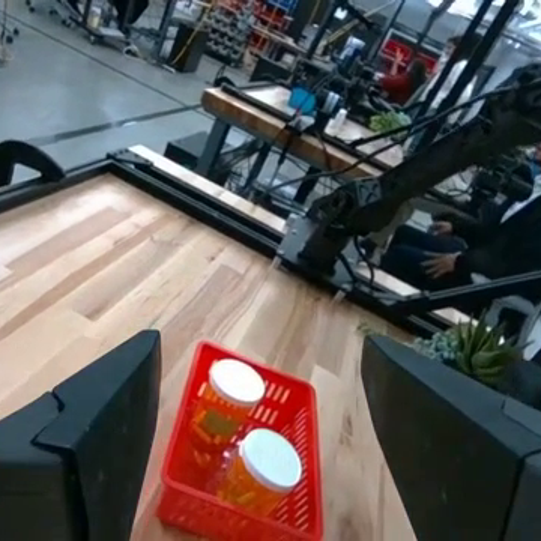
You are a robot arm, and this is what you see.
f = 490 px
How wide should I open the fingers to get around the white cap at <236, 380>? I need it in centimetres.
4.5 centimetres.

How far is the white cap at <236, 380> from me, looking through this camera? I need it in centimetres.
38.7 centimetres.

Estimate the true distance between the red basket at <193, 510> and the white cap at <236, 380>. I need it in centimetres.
10.4 centimetres.

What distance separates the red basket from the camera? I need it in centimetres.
31.6 centimetres.

